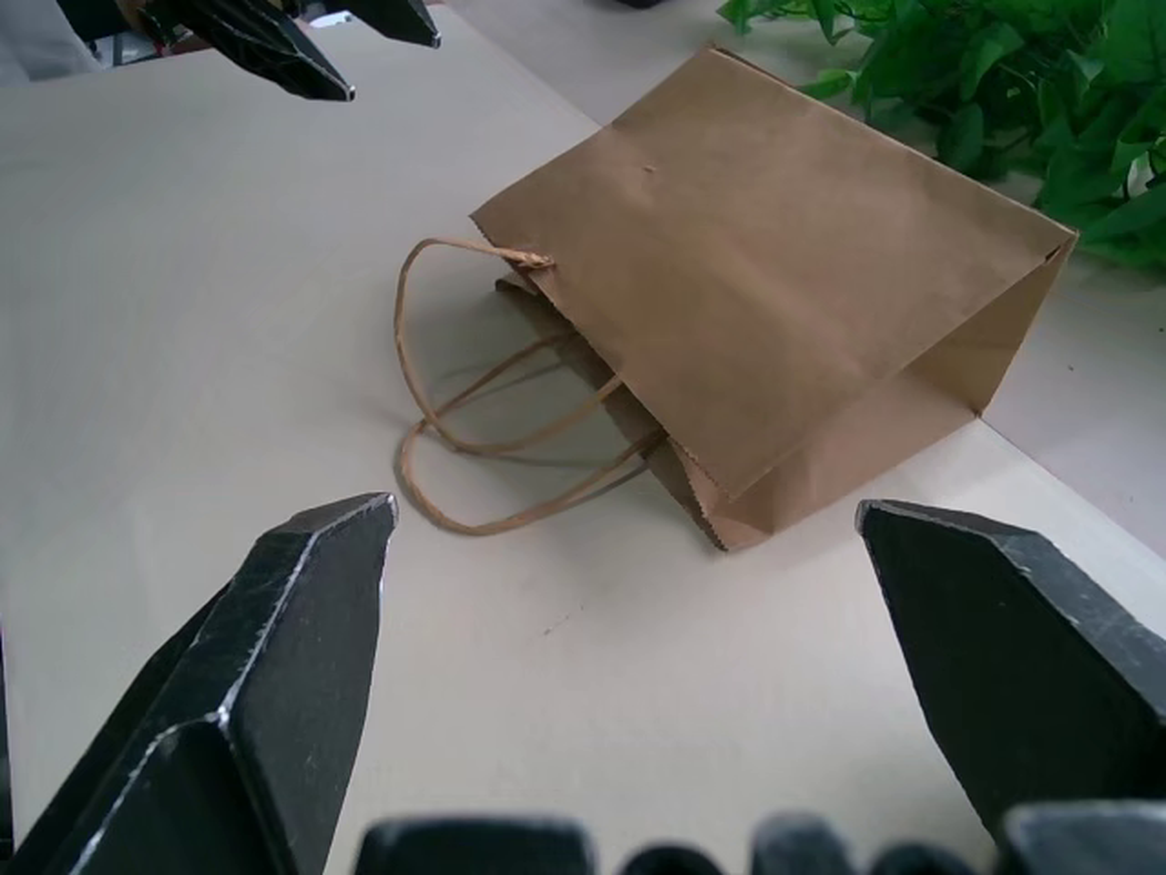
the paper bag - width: 15 centimeters
